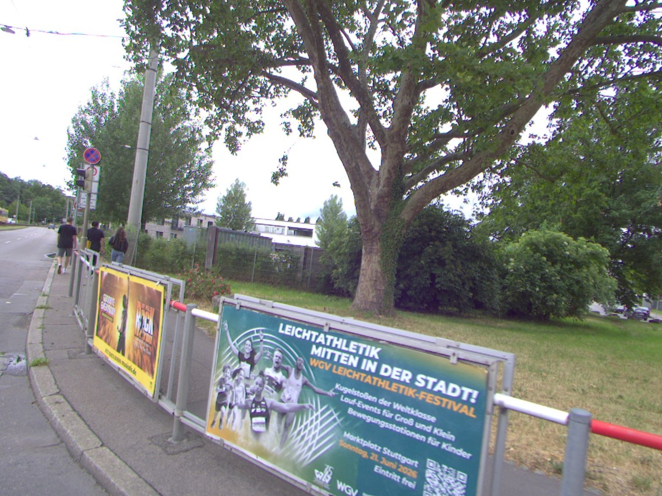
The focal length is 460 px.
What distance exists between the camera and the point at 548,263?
19175 mm

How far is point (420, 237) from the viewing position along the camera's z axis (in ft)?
54.6

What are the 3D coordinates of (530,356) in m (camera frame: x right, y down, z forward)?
(3.85, 2.02, 8.76)

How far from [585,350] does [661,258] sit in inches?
658

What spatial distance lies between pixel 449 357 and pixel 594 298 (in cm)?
1500

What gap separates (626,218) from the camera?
92.4 ft

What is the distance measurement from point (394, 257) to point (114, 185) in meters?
21.8

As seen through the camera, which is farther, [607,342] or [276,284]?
[276,284]

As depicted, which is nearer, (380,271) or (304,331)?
(304,331)

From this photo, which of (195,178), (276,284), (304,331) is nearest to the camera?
(304,331)

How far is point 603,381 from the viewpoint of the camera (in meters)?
7.19

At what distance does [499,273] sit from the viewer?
20428mm

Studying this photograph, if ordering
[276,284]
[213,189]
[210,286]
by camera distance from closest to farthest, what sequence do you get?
[210,286] → [276,284] → [213,189]

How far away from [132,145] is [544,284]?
21.9 metres

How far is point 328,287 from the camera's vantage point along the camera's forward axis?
20.9 m

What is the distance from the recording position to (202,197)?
32.5 m

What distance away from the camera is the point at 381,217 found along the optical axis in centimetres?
1103

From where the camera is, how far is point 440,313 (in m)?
16.9

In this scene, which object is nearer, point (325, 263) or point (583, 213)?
point (325, 263)

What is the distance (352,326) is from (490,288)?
30.4 feet

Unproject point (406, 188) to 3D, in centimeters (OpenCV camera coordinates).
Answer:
(194, -147, 1178)

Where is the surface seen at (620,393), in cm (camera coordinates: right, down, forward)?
(412, 199, 643)

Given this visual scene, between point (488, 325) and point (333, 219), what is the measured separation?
155 feet
